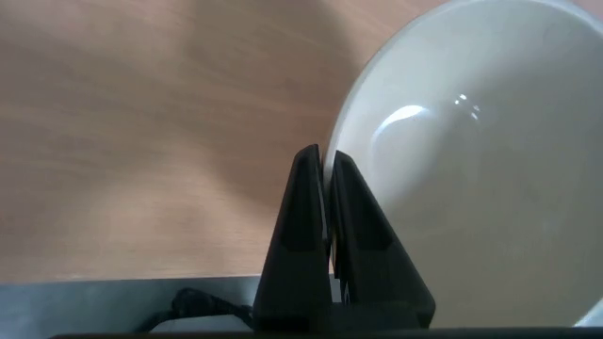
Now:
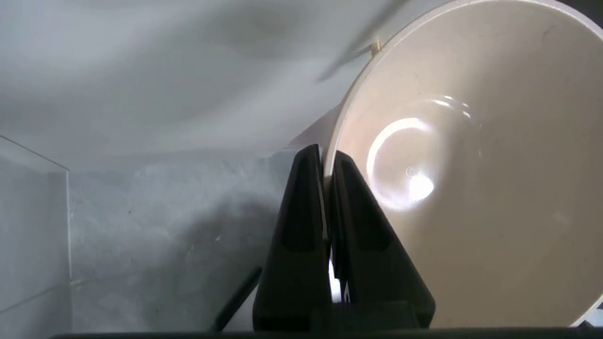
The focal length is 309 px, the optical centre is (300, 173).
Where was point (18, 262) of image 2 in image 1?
out of view
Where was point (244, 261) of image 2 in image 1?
[146, 305]
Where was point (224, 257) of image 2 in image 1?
[127, 299]
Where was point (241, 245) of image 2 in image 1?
[147, 289]
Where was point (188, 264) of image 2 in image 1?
[89, 302]
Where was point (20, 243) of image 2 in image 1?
out of view
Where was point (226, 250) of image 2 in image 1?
[131, 292]
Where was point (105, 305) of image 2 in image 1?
out of view
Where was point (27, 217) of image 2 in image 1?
out of view
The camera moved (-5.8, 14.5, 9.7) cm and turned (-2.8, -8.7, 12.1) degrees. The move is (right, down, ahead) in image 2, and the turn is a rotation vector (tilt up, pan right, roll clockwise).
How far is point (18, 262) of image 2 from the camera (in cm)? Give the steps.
Same point in image 1: out of view, so can't triangulate
Depth ≈ 43.4 cm
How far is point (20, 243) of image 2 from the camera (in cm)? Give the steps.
Same point in image 1: out of view, so can't triangulate
Depth ≈ 44.0 cm
